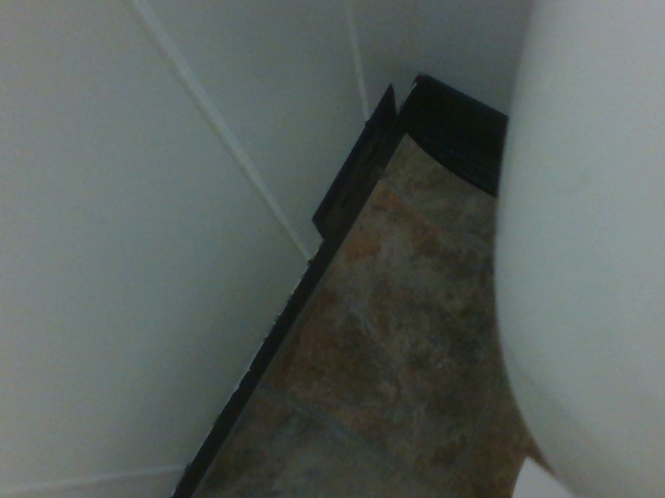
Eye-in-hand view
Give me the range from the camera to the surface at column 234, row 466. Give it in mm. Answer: 626 millimeters.
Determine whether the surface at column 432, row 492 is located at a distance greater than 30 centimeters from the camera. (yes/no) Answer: Yes.
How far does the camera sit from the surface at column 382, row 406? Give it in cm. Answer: 62.6 centimeters.
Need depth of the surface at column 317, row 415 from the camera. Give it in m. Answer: 0.628 meters.
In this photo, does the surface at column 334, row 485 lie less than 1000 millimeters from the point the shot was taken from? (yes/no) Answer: Yes.
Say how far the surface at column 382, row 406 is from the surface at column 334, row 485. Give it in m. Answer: 0.061 meters.
